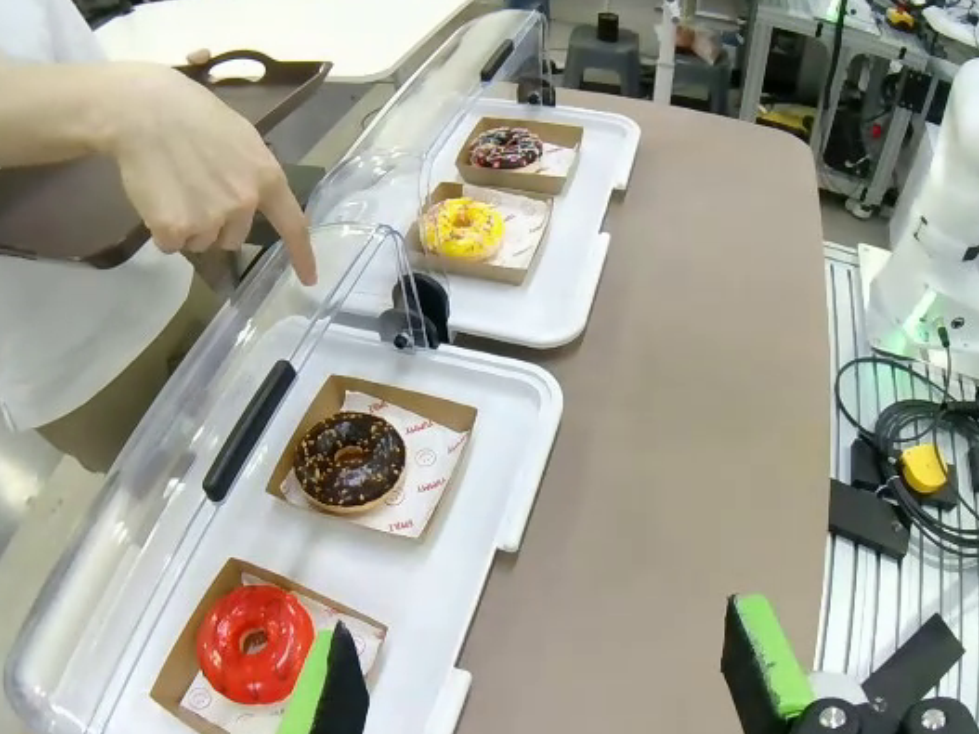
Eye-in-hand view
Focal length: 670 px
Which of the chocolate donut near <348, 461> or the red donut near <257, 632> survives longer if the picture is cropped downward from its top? The red donut
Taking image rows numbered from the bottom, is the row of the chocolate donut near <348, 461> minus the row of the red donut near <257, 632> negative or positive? Positive
